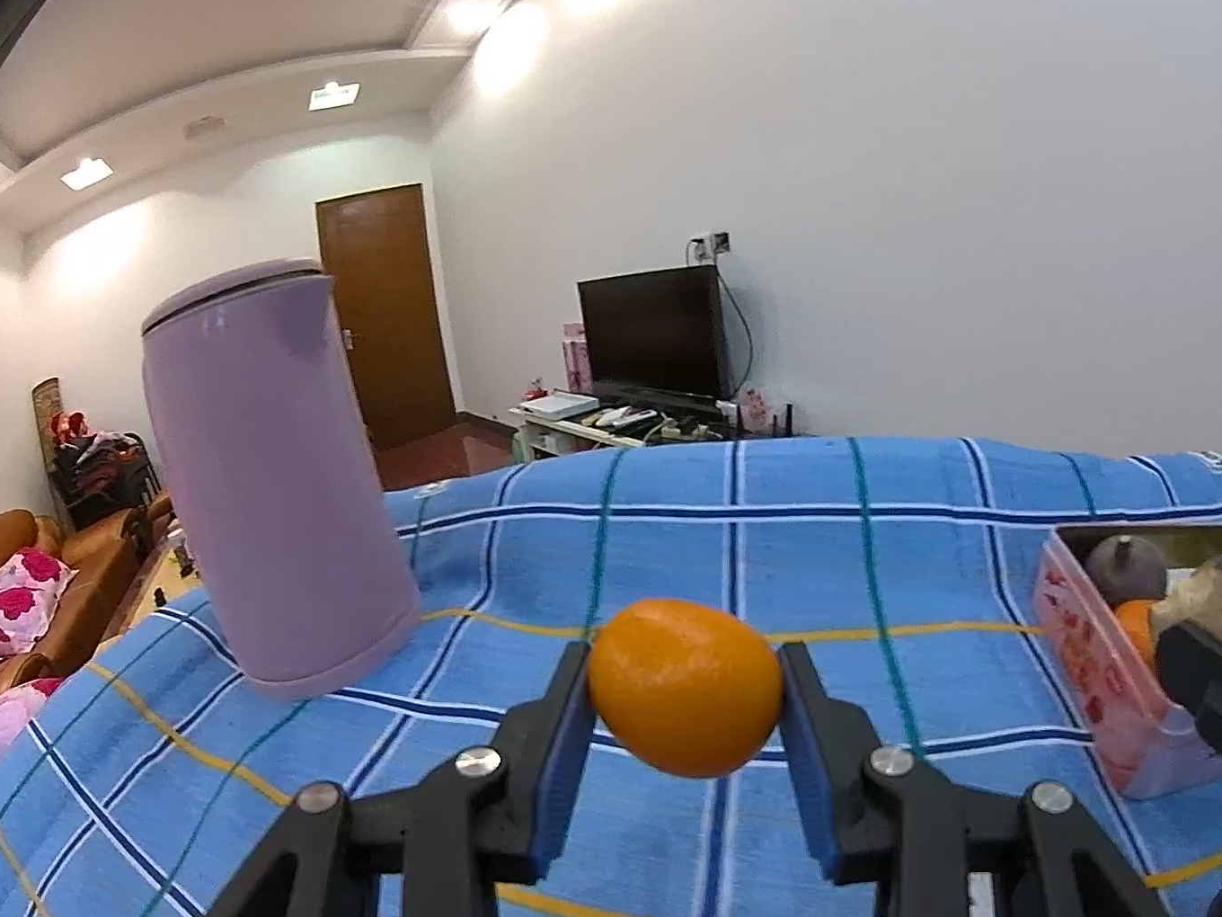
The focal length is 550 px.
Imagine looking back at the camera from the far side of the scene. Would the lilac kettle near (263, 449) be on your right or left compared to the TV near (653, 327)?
right
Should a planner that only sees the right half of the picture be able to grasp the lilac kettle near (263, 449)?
no
